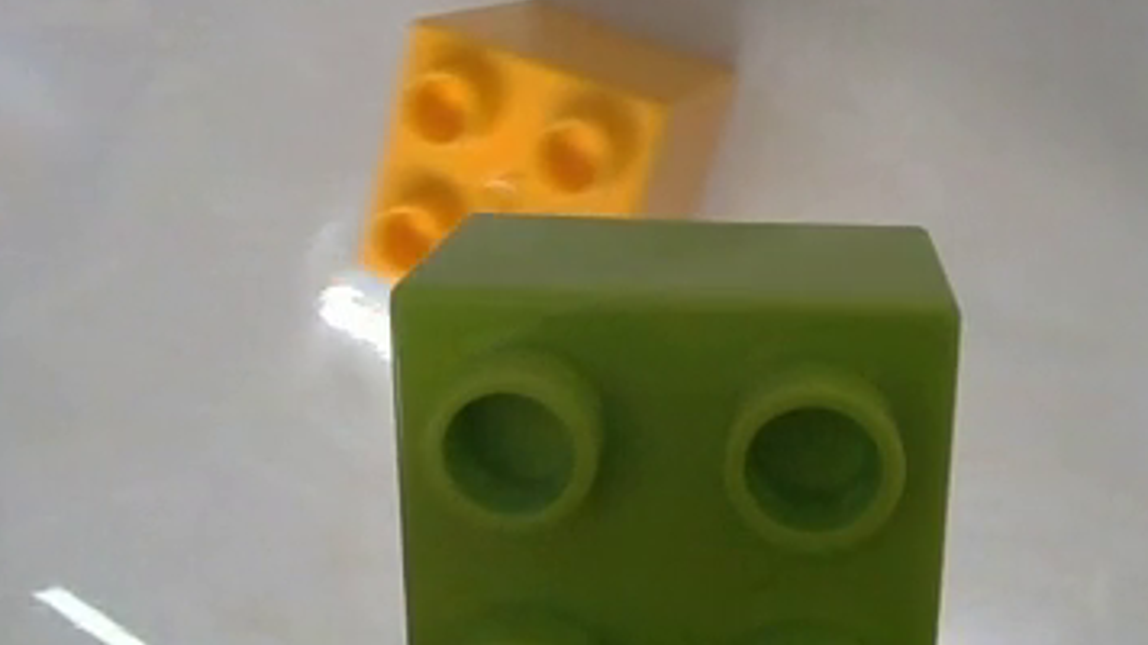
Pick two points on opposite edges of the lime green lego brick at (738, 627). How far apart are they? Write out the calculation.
Actual size ≈ 3.2 cm
Endpoints: (407, 627), (933, 627)
Apparent size = 933 - 407 = 526 px
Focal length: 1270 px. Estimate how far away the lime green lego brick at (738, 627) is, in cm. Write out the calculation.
Depth = focal length * actual size / apparent size = 1270 * 3.2 / 526 = 7.7 cm
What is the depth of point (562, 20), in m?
0.170
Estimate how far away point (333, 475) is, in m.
0.210
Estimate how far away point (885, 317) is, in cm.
7.1
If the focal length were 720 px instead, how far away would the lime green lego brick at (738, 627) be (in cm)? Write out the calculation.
Depth = focal length * actual size / apparent size = 720 * 3.2 / 526 = 4.4 cm
